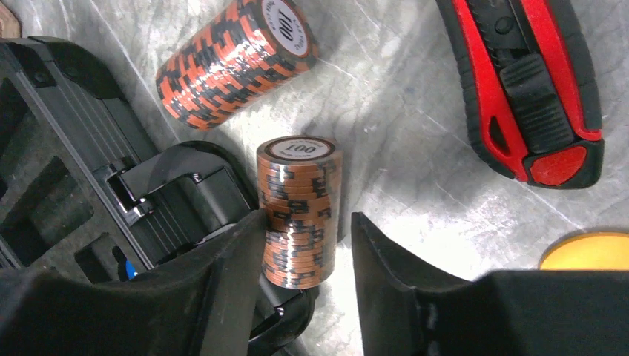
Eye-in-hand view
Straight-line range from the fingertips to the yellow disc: 11.8 centimeters.
